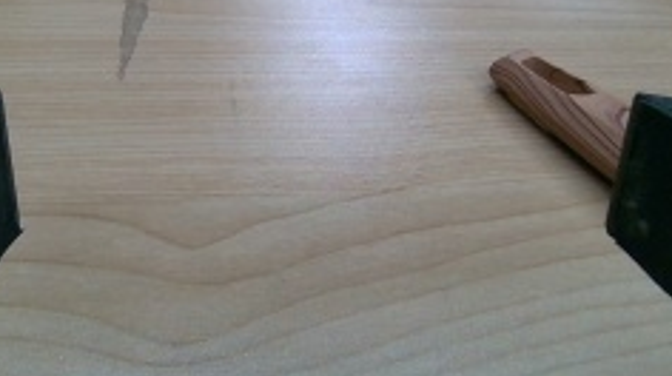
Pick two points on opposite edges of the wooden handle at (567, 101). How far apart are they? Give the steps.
Real size ≈ 1.7 cm
Edges: (547, 129), (583, 81)
Apparent size = √((583 - 547)² + (129 - 81)²) = 60 px
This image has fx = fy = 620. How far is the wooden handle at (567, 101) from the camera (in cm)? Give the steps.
Depth = focal length × real size / apparent size = 620 × 1.7 / 60 = 17.6 cm
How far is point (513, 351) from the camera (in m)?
0.13
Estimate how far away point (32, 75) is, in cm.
19.9
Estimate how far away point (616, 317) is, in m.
0.14
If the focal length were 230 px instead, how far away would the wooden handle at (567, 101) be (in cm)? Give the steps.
Depth = focal length × real size / apparent size = 230 × 1.7 / 60 = 6.5 cm
